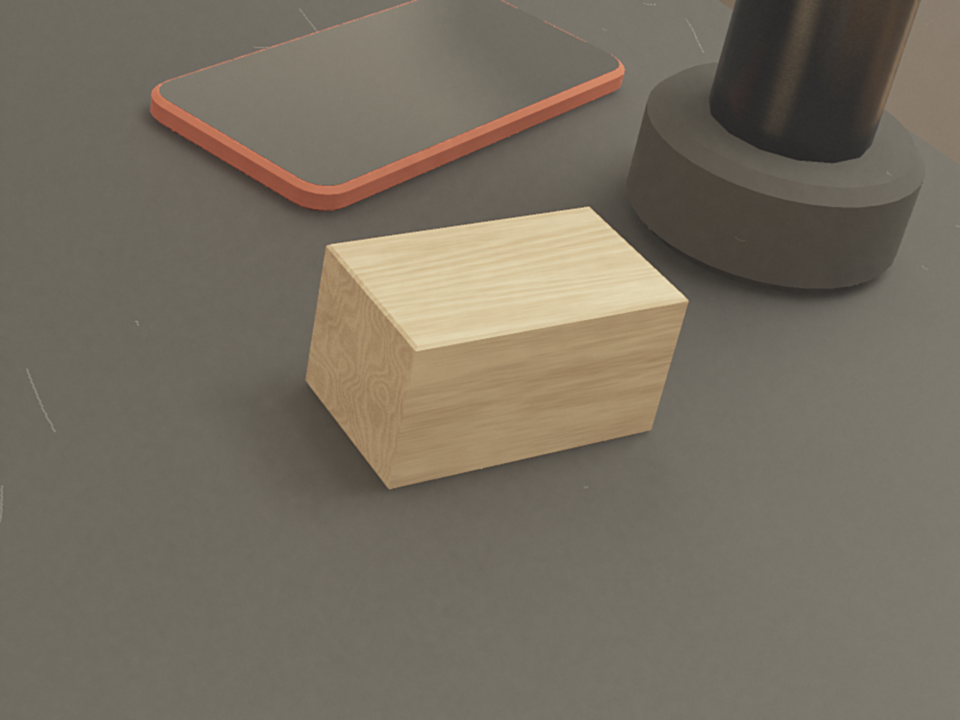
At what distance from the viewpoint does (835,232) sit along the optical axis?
1.664 feet

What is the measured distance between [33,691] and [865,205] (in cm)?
27.1

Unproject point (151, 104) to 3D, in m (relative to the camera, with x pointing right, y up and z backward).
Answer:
(-0.097, 0.075, -0.536)

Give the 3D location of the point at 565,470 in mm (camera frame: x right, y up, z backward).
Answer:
(20, -26, -433)

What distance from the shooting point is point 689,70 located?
550mm

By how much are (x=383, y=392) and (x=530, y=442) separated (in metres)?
0.042

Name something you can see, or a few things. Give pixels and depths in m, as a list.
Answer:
- block (490,342): 0.403 m

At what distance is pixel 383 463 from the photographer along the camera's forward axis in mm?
414

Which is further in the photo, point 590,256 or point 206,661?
point 590,256

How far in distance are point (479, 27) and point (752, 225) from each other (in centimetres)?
15.1

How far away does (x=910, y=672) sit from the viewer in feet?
1.298

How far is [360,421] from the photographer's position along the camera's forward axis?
421 mm

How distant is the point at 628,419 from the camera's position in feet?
1.459

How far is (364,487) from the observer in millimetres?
414

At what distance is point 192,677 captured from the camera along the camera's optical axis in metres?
0.356

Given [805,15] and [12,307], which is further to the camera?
[805,15]

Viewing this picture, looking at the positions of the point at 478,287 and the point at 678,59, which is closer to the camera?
the point at 478,287

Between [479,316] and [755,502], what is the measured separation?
8.5cm
